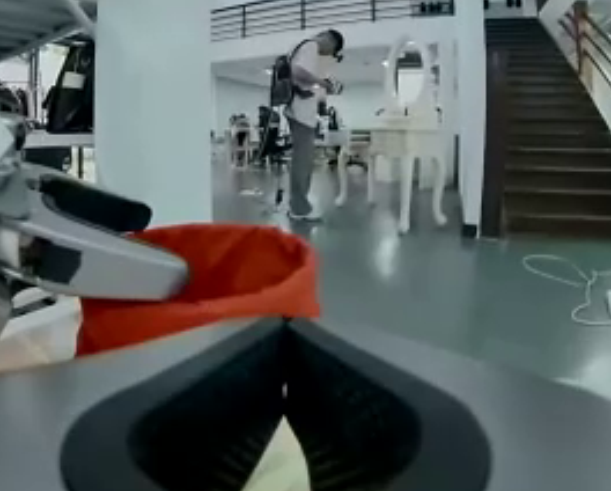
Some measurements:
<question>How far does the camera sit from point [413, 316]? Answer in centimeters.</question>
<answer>157.7 cm</answer>
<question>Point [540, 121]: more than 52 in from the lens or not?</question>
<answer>yes</answer>
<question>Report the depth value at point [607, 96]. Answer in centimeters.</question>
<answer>282.9 cm</answer>
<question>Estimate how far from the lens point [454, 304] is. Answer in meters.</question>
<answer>1.624 m</answer>
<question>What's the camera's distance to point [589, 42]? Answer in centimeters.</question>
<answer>300.1 cm</answer>
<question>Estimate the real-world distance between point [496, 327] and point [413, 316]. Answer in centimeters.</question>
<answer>35.6 cm</answer>
